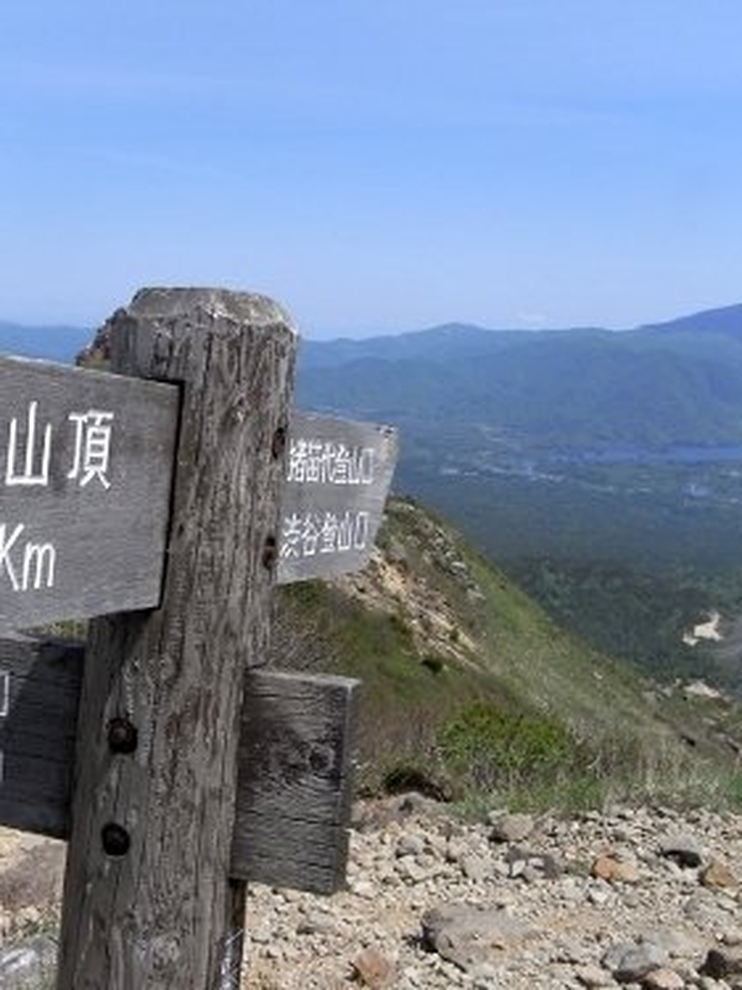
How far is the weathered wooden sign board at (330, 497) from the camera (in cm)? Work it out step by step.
Edges: (347, 418), (326, 580)
True span ≈ 32.9 cm
Span in the image = √((347 - 326)² + (580 - 418)²) = 163 px
Focal length ≈ 1420 px
Distance from the camera = focal length · true span / span in the image = 1420 · 32.9 / 163 = 286.6 cm
